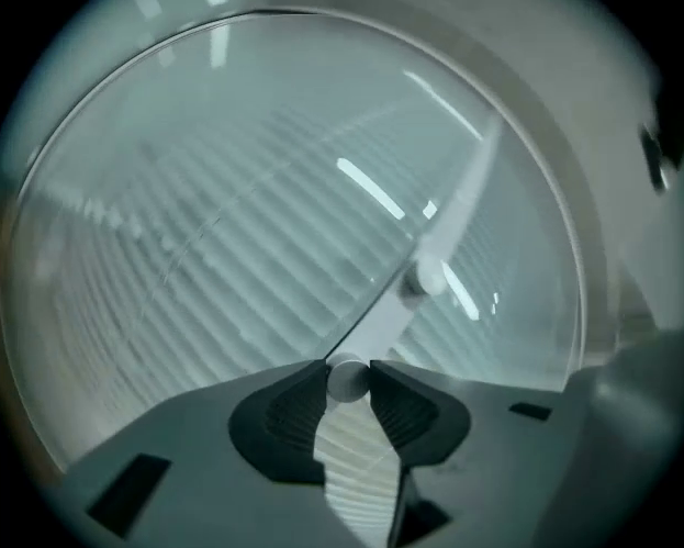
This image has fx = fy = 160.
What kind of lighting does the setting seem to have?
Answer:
It looks like bright artificial lighting, showing up as white streaks of glare.
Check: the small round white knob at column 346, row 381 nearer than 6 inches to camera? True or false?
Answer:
True
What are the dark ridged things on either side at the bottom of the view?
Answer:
They're the gripper's fingers or jaw pads.
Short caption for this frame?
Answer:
Gripper at a clear round panel
